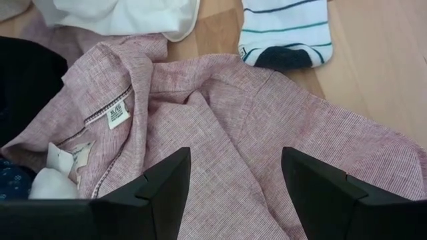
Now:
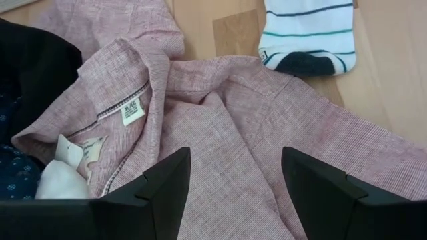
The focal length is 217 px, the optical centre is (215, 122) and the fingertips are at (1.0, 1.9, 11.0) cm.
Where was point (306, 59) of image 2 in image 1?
[283, 53]
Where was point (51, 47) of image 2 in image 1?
[37, 57]
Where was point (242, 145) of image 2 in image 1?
[227, 141]
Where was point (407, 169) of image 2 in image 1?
[387, 154]
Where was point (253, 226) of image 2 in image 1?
[241, 219]
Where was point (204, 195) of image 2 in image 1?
[191, 191]
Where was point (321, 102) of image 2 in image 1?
[301, 94]
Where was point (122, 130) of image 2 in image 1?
[108, 133]
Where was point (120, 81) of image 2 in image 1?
[104, 85]
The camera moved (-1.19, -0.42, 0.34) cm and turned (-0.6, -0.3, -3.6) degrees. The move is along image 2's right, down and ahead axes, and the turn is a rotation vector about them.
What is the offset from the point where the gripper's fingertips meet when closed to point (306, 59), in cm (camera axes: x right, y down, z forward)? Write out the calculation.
Match in image 1: (283, 53)
Lens distortion: small
Corrected for the turn = (283, 53) rotated by (0.6, 0.3, 3.6) degrees = (289, 55)
Shift in x = 289 - 306 = -17 px
Pixels from centre = 289 - 215 = 74 px
Depth = (focal length * move right - pixels from centre * move ahead) / shift = (217 * (-1.19) - 74 * 0.34) / (-17) = (-258.23 - 25.16) / (-17) = -283.39 / (-17) = 16.7 cm
Right of the camera = (x - centre x) * depth / focal length = (306 - 215) * 16.7 / 217 = 7.0 cm
Down from the camera = (y - centre y) * depth / focal length = (59 - 122) * 16.7 / 217 = -4.8 cm
From the fingertips = (right, down, depth) - fingertips = (7.0, -4.8, 16.7) - (1.0, 1.9, 11.0) = (6.0, -6.7, 5.7) cm
Would closing now pinch that exact spot? no
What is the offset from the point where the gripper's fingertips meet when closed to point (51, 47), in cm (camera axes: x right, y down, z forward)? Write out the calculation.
Match in image 1: (37, 57)
Lens distortion: small
Corrected for the turn = (37, 57) rotated by (0.6, 0.3, 3.6) degrees = (43, 44)
Shift in x = 43 - 51 = -8 px, too small to triangulate
Depth by eye ≈ 20.0 cm
Right of the camera ≈ -15.3 cm
Down from the camera ≈ -7.0 cm
From the fingertips = (right, down, depth) - fingertips = (-15.3, -7.0, 20.0) - (1.0, 1.9, 11.0) = (-16.3, -8.9, 9.0) cm
Would closing now pinch that exact spot? no
